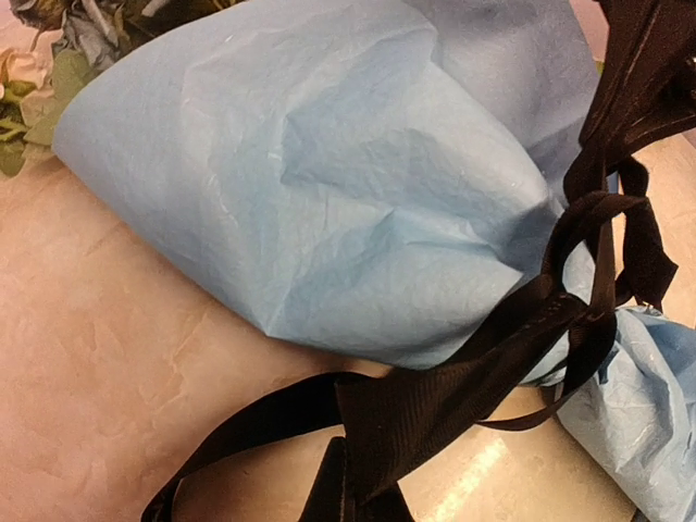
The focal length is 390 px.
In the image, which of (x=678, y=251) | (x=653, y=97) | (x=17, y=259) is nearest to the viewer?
(x=653, y=97)

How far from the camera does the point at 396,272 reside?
13.9cm

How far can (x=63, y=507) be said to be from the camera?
0.100m

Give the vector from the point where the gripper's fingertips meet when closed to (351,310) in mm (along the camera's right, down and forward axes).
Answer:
(0, -33, 43)

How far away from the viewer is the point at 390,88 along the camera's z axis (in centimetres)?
14.3

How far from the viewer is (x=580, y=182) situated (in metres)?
0.135

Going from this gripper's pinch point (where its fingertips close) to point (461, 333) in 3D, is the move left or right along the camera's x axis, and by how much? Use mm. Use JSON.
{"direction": "right", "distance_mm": 39}

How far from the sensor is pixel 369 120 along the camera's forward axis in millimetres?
143

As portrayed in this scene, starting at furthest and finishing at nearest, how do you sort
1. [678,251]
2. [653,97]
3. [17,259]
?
[678,251] → [17,259] → [653,97]

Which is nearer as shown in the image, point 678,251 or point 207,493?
point 207,493

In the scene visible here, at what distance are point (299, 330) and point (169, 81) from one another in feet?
0.345

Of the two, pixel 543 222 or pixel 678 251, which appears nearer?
pixel 543 222

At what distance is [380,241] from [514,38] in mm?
121

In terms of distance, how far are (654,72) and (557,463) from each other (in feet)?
0.581

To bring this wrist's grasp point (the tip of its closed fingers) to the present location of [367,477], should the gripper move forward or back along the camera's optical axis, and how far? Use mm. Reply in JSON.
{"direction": "back", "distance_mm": 22}

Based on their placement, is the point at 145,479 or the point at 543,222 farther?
the point at 543,222

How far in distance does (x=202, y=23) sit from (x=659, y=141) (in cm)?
52.8

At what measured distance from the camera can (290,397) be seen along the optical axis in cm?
14.1

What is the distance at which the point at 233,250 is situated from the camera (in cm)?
13.5

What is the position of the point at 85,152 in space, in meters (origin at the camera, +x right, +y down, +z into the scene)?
(-0.106, -0.044, 0.126)

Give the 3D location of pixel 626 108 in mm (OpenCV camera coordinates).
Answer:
(108, -60, 114)

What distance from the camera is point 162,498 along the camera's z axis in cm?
11.3

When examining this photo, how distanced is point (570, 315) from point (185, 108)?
0.478ft

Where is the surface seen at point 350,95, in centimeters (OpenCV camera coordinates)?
(0.1, -6.7, 14.6)

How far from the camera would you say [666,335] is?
0.447 ft

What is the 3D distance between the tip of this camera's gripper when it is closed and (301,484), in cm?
5.3

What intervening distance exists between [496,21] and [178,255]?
0.178m
